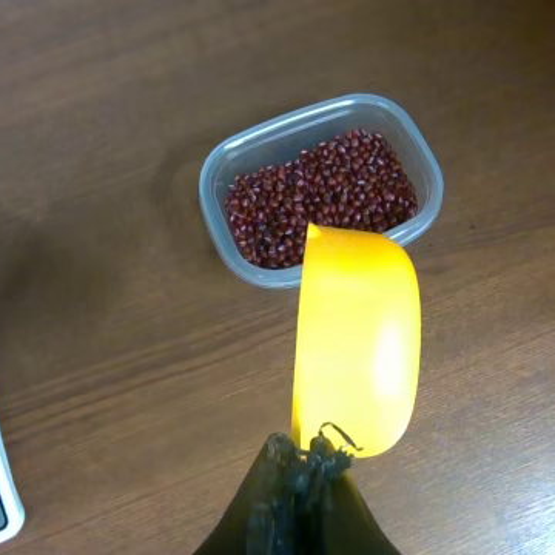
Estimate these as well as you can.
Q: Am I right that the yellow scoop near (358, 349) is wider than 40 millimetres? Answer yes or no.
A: No.
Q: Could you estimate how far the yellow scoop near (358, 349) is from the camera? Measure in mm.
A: 102 millimetres.
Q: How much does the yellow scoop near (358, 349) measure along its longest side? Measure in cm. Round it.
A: 5 centimetres.
